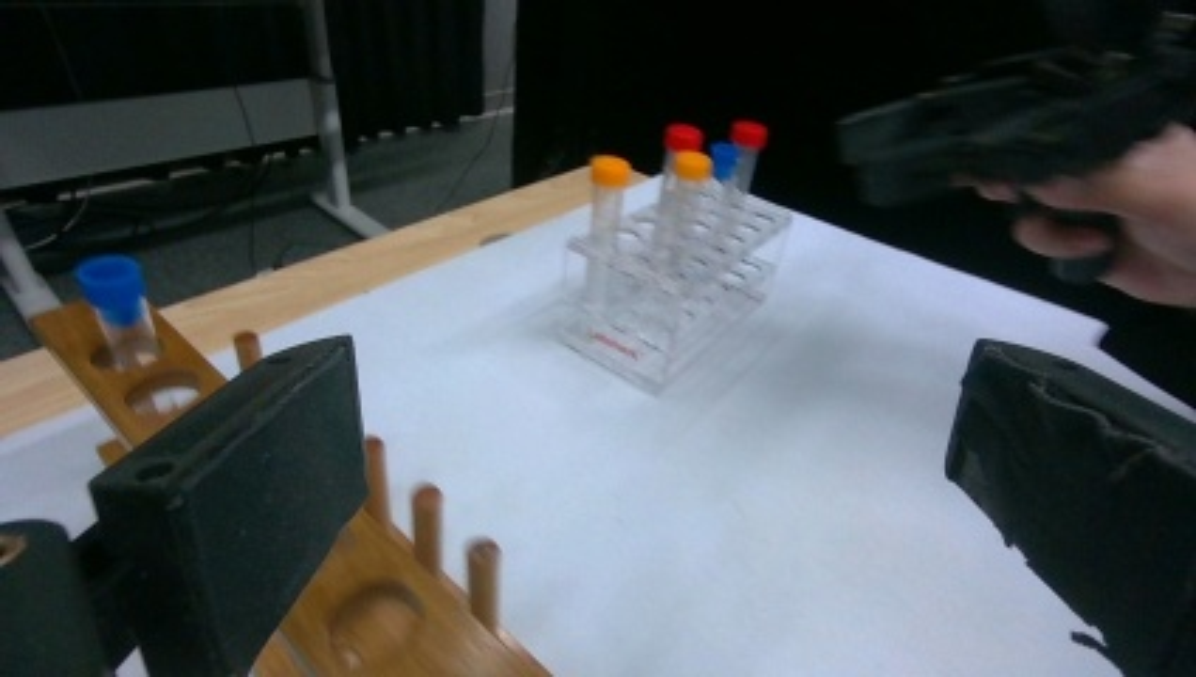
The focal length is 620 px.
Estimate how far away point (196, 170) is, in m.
1.925
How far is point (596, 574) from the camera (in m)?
0.266
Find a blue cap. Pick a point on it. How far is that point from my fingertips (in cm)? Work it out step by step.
Where the fingertips would meet: at (650, 380), depth ≈ 11.4 cm
Blue cap: at (111, 280), depth ≈ 19.4 cm
Forward = object depth - fingertip depth = 19.4 - 11.4 = 8.0 cm
Right of the fingertips ≈ -16.5 cm
Down from the fingertips ≈ -2.6 cm
Total distance = √(forward² + right² + down²) = √(8.0² + (-16.5)² + (-2.6)²) = 18.5 cm
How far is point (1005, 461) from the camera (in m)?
0.078
